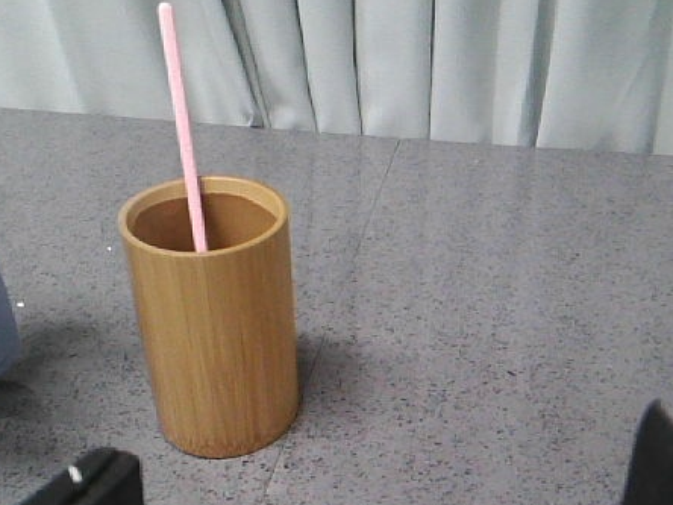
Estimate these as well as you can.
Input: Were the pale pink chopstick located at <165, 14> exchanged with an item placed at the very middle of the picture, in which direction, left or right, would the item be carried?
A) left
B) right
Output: A
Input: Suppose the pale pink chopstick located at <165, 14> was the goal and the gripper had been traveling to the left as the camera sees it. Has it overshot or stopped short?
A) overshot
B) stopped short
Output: B
